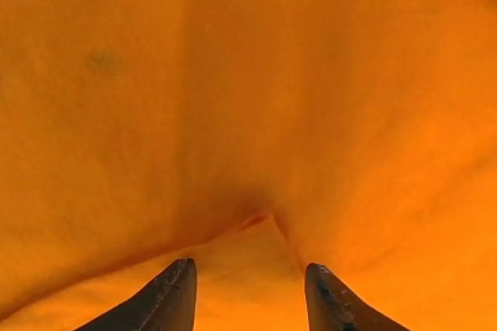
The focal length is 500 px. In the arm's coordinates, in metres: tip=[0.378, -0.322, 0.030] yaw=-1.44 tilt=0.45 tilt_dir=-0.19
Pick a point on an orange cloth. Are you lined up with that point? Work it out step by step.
Orange cloth: pixel (90, 89)
Spot straight below the gripper: (244, 255)
Offset right in the picture ~ -0.042 m
Offset up in the picture ~ 0.054 m
Picture right, in the arm's axes = (cos(yaw), sin(yaw)) = (cos(-1.44), sin(-1.44)) = (0.130, -0.991)
Picture up, in the arm's axes = (-sin(yaw), cos(yaw)) = (0.991, 0.130)
Move = offset right * picture right + offset up * picture up = -0.042 * (0.130, -0.991) + 0.054 * (0.991, 0.130) = (0.048, 0.049) m
New position = tip + move = (0.378, -0.322) + (0.048, 0.049) = (0.426, -0.273) m
Length of the move = sqrt(0.048**2 + 0.049**2) = 0.069 m
Lined up (within 0.02 m)? 0.069 >= 0.02, so no
